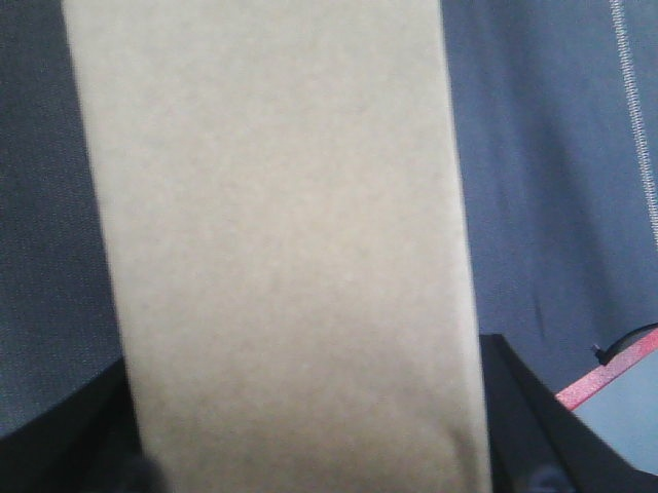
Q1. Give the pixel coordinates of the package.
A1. [279, 247]

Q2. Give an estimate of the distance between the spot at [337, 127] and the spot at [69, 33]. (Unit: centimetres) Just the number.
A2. 4.3

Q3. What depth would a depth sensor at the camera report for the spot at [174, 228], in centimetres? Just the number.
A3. 7.6

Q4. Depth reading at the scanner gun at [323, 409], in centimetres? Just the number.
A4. not found

